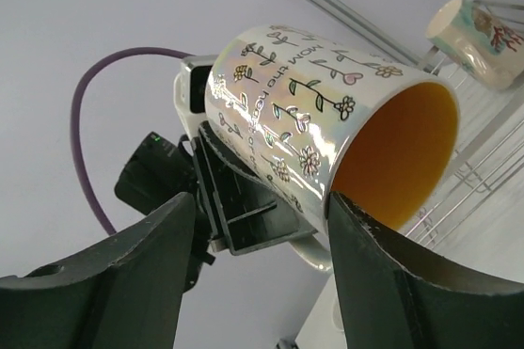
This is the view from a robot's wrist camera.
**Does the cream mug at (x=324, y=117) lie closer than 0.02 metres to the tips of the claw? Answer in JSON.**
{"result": false}

